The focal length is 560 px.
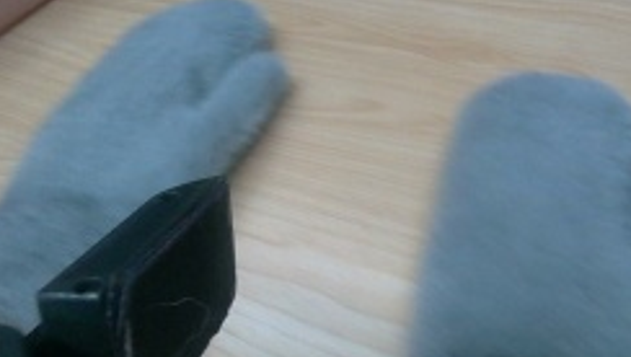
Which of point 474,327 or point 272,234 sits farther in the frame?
point 272,234

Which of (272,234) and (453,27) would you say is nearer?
(272,234)

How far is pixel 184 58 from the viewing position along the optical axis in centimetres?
29.3

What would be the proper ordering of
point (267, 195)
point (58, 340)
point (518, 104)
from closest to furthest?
1. point (58, 340)
2. point (518, 104)
3. point (267, 195)

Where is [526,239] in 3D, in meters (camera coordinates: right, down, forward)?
(0.072, 0.021, 0.184)

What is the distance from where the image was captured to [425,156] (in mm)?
262

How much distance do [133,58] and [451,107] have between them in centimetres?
16.2

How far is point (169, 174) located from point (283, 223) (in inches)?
1.99

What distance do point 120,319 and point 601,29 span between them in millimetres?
326

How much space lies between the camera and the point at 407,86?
11.79 inches

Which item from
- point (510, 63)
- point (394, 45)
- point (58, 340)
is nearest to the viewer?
point (58, 340)

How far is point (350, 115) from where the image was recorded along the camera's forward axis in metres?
0.291

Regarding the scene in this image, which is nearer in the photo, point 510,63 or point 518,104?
point 518,104

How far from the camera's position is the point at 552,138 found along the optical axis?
8.48 inches

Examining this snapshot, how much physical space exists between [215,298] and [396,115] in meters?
0.211

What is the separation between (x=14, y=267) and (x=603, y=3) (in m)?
0.336

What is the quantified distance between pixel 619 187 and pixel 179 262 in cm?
18.0

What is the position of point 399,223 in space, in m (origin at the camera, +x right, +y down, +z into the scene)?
(0.036, 0.019, 0.237)

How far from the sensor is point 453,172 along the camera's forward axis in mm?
222

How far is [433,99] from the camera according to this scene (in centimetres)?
28.9

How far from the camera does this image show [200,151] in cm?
25.1

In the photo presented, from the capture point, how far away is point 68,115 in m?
0.276

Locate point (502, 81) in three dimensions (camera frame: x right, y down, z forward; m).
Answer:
(0.086, -0.045, 0.249)
